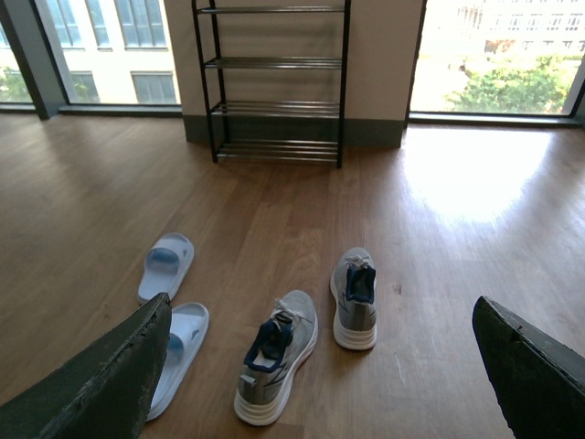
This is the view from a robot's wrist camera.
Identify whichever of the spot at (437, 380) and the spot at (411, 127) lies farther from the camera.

The spot at (411, 127).

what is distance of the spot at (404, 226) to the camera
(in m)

1.05 meters.

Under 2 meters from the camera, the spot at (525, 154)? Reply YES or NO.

YES.

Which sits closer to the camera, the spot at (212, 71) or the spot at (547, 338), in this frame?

The spot at (547, 338).

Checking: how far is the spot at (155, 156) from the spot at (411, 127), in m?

1.19 meters.

